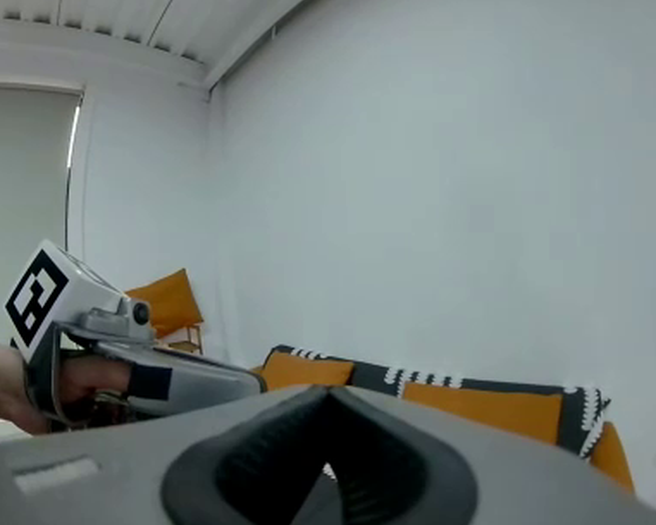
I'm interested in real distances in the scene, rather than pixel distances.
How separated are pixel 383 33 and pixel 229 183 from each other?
1.37m

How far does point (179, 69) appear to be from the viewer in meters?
1.81

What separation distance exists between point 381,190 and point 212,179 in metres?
1.51

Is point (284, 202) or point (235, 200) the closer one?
point (284, 202)

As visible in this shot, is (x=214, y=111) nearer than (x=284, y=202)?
No

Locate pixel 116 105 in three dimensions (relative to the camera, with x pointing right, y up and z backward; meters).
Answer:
(-1.618, 1.182, -1.446)

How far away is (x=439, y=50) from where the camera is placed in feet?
2.73

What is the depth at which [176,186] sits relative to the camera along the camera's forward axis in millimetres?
1745

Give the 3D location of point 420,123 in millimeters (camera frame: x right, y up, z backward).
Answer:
(367, 552, -908)

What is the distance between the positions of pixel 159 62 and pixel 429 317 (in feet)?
9.21

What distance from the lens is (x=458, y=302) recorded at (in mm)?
835

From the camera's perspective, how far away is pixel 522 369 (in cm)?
68.7

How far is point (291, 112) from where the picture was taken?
138.0 centimetres

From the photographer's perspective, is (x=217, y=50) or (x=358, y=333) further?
(x=217, y=50)

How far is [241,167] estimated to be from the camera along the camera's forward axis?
1673mm

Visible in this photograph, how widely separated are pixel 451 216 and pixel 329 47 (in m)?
1.20

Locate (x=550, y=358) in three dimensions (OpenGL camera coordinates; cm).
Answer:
(69.8, -30.9, -63.2)

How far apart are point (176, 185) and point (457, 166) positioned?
1869 millimetres

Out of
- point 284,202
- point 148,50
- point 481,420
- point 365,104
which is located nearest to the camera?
point 481,420

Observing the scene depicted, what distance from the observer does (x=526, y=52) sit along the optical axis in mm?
623

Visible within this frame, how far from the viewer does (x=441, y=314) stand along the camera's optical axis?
34.37 inches

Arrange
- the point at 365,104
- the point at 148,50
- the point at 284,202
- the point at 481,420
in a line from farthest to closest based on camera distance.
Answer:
the point at 148,50, the point at 284,202, the point at 365,104, the point at 481,420

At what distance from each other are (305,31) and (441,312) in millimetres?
1829
